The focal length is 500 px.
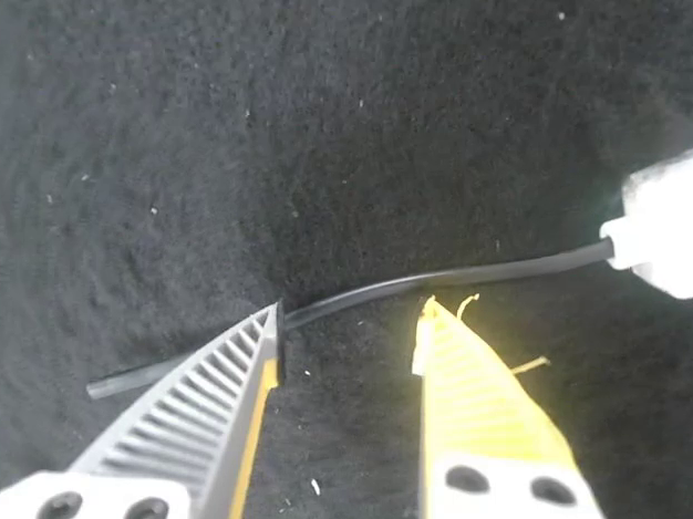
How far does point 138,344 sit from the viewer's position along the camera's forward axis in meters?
0.134

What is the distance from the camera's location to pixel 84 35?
0.114 m

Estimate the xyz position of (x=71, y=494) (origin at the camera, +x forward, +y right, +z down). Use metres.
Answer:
(0.070, -0.038, 0.033)

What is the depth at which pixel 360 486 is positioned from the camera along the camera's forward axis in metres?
0.149

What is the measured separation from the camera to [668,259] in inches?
4.53

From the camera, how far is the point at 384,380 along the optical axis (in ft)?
0.462

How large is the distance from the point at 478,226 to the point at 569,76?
0.135 ft

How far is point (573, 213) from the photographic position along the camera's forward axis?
0.130m

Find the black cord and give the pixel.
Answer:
(456, 277)

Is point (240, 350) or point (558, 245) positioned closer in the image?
point (240, 350)

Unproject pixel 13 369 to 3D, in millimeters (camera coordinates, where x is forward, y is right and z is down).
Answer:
(134, -89, 29)

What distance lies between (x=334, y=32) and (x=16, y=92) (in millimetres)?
76

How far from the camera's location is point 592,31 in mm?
119

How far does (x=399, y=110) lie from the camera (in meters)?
0.122

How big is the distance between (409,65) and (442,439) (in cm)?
8.3

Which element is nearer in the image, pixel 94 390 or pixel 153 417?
pixel 153 417

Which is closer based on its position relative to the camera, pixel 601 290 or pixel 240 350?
pixel 240 350

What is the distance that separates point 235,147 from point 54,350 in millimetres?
73
